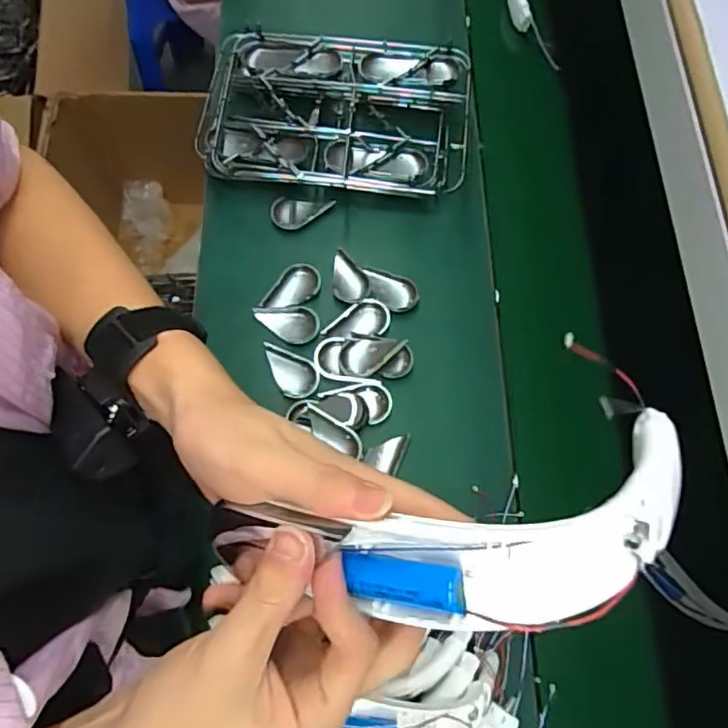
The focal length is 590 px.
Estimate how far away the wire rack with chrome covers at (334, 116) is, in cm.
81.0
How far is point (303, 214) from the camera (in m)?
0.79
